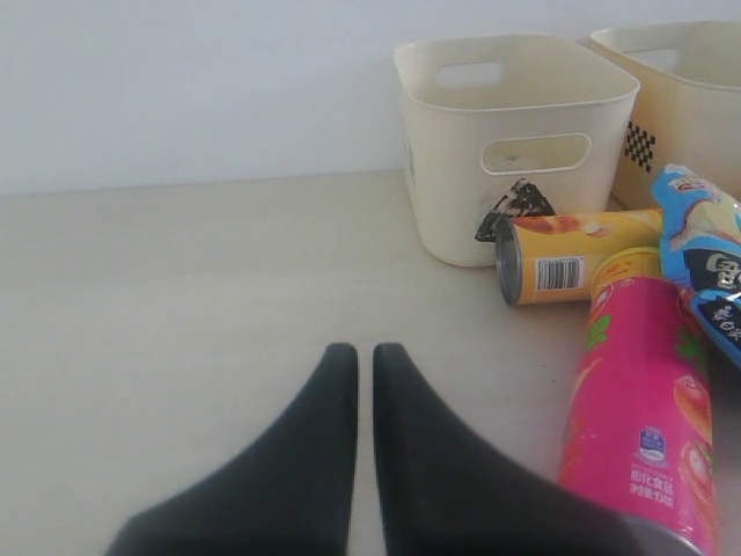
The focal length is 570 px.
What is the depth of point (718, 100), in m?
0.43
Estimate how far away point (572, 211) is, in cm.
46.7
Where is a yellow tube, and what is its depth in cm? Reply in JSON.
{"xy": [569, 254], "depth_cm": 40.7}
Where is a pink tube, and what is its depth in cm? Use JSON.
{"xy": [643, 407], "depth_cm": 27.4}
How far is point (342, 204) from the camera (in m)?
0.63
